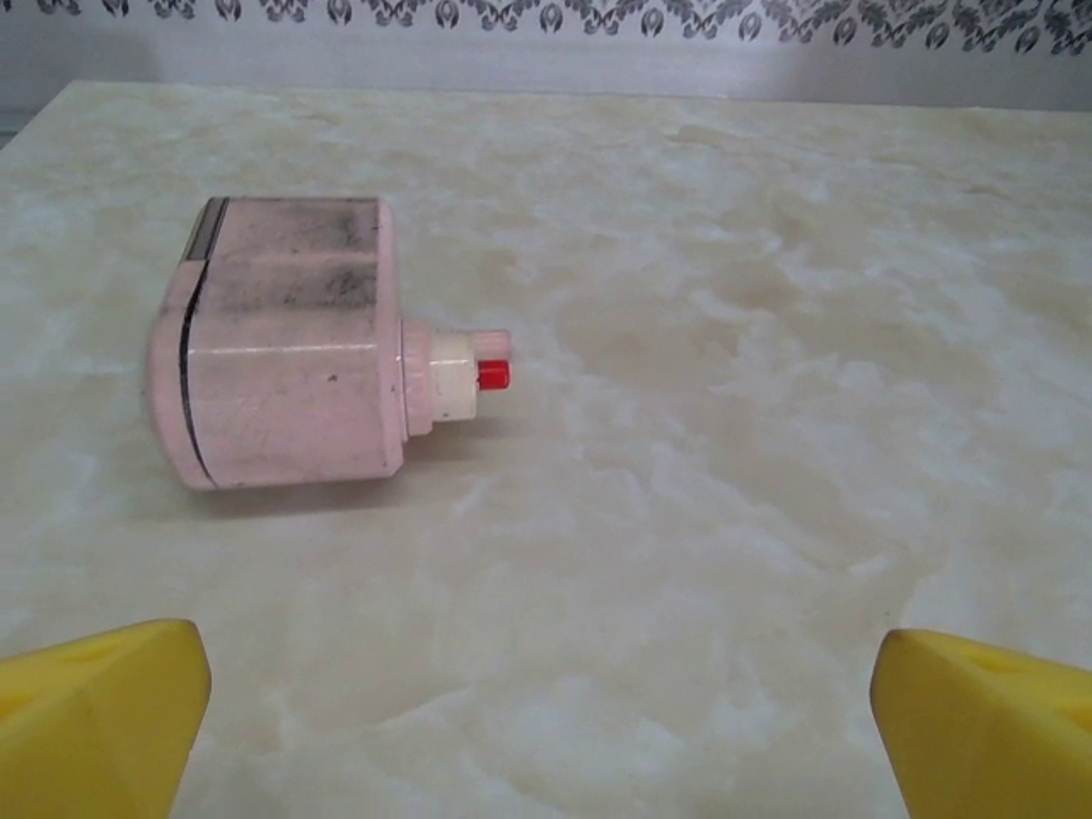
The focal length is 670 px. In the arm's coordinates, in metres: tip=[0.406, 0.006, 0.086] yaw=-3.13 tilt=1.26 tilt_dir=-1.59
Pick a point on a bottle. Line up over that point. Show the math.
Bottle: pixel (290, 374)
Spot straight below the gripper: (512, 813)
Gap right in the image ≈ -0.059 m
Gap up in the image ≈ 0.080 m
Image right, in the arm's axes = (cos(yaw), sin(yaw)) = (cos(-3.13), sin(-3.13)) = (-1.000, -0.012)
Image up, in the arm's axes = (-sin(yaw), cos(yaw)) = (0.012, -1.000)
Move = gap right × image right + gap up × image up = -0.059 × (-1.000, -0.012) + 0.080 × (0.012, -1.000) = (0.060, -0.079) m
New position = tip + move = (0.406, 0.006) + (0.060, -0.079) = (0.466, -0.073) m
Length of the move = √(0.060² + (-0.079)²) = 0.099 m
Lined up to begin with (within 0.02 m)? 0.099 ≥ 0.02, so no
